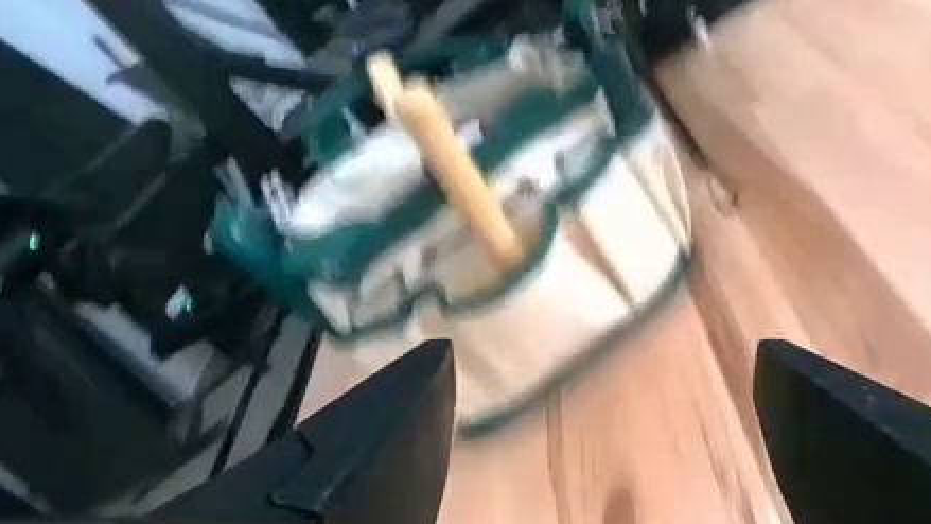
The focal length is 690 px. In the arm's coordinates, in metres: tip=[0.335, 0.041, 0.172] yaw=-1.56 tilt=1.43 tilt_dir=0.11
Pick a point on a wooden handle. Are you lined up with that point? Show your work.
Wooden handle: at (418, 109)
Going straight down, the gripper lands: below the picture
Gap right in the picture: about -0.073 m
Gap up in the picture: about 0.199 m
Picture right, in the arm's axes = (cos(yaw), sin(yaw)) = (cos(-1.56), sin(-1.56)) = (0.011, -1.000)
Picture up, in the arm's axes = (-sin(yaw), cos(yaw)) = (1.000, 0.011)
Move = gap right * picture right + gap up * picture up = -0.073 * (0.011, -1.000) + 0.199 * (1.000, 0.011) = (0.198, 0.075) m
Goal = tip + move = (0.335, 0.041) + (0.198, 0.075) = (0.533, 0.116) m
Length of the move = sqrt(0.198^2 + 0.075^2) = 0.212 m
Lined up (within 0.02 m)? 0.212 >= 0.02, so no
